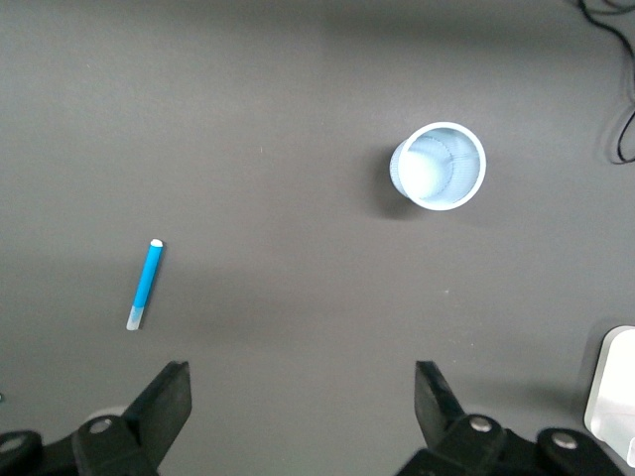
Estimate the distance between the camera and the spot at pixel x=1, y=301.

52.9 cm

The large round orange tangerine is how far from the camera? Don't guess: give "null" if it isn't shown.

null

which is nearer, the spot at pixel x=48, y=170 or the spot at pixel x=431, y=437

the spot at pixel x=431, y=437

